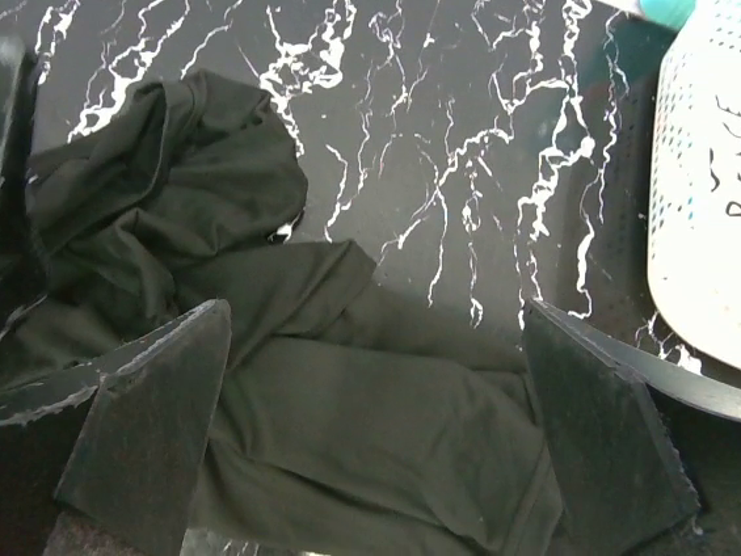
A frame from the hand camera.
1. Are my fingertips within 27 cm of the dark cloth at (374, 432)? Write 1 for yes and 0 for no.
1
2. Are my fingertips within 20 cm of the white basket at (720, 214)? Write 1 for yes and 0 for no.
0
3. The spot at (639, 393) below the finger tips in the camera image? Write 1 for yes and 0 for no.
1
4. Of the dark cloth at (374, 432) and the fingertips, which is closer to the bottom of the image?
the dark cloth at (374, 432)
